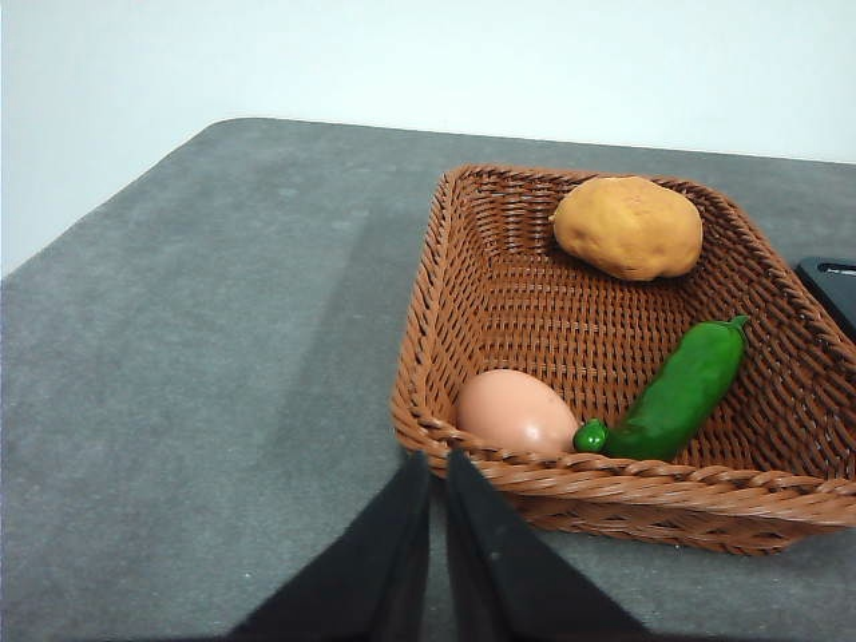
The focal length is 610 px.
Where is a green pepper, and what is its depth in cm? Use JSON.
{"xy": [673, 395], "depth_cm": 26.8}
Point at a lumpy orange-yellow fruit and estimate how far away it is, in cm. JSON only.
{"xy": [627, 228], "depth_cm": 37.2}
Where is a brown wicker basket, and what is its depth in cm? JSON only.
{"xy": [462, 289], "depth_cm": 33.5}
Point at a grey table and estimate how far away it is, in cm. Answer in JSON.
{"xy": [201, 347], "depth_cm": 34.1}
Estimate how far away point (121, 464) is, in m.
0.268
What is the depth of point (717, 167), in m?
0.665
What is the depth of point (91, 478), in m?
0.261
